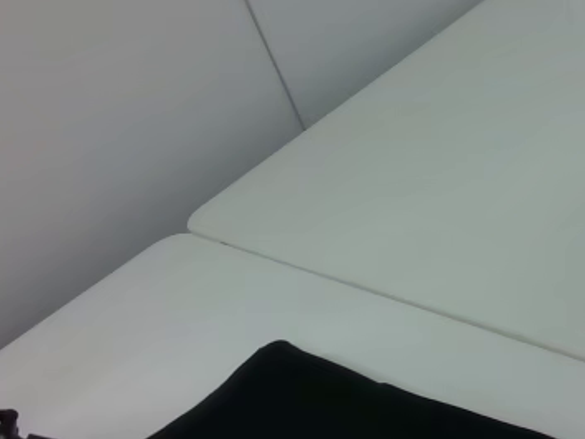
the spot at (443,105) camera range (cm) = 89.5
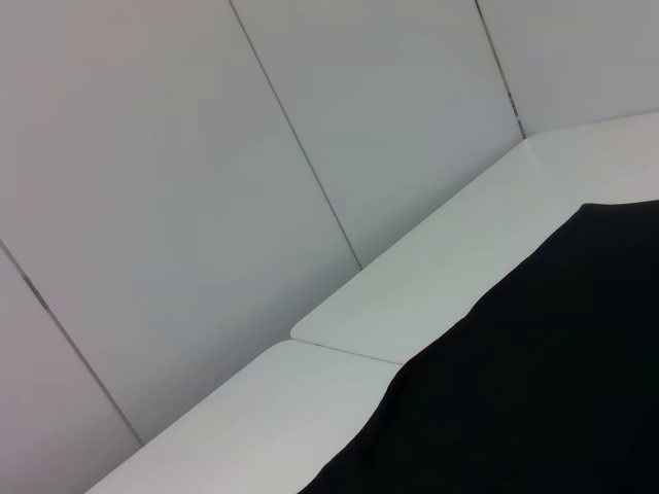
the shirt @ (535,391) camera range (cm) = 49.4
